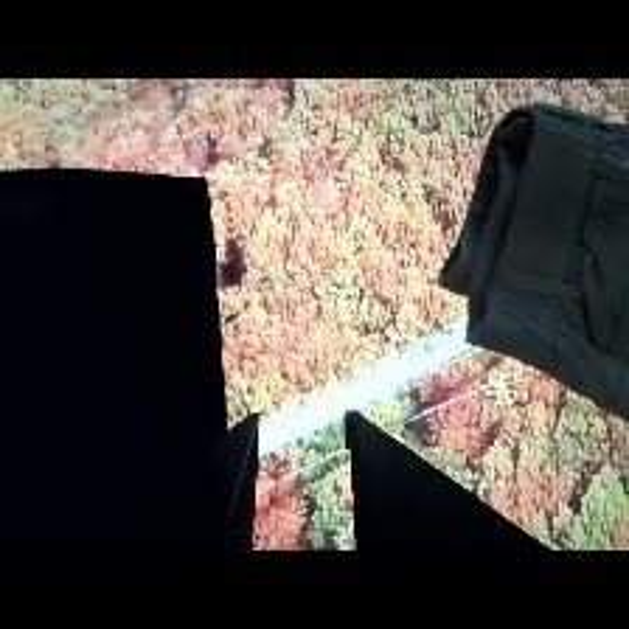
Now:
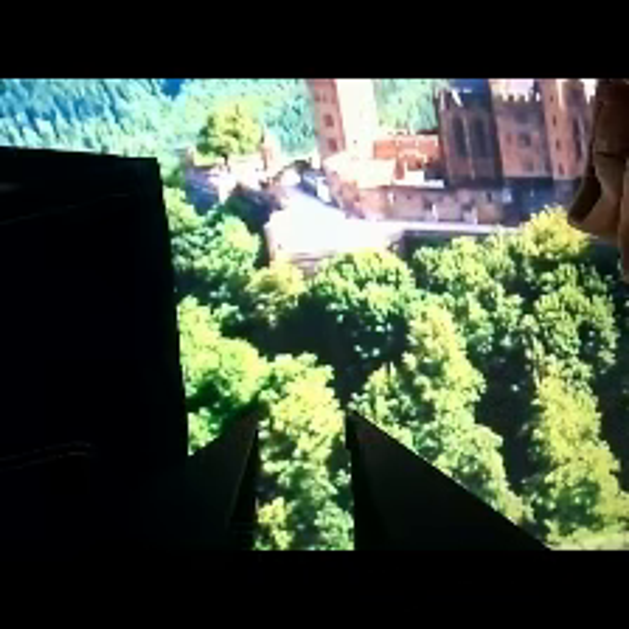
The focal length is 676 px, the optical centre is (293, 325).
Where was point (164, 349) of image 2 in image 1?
[207, 349]
